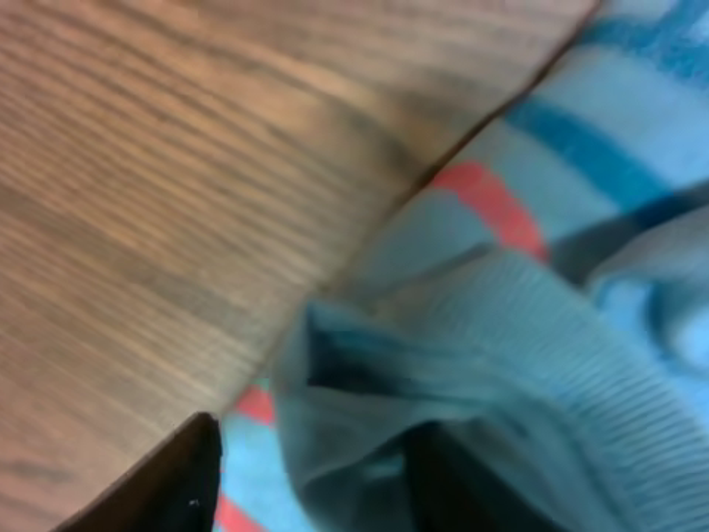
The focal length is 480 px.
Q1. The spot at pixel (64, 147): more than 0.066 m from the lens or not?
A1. yep

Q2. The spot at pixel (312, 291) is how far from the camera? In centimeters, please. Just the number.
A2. 14.2

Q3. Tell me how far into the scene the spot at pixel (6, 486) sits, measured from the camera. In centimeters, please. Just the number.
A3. 17.4

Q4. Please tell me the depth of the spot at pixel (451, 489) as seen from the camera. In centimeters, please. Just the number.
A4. 6.8

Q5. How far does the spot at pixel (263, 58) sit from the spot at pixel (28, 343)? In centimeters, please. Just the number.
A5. 12.9

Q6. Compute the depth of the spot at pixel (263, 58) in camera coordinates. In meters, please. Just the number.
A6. 0.133

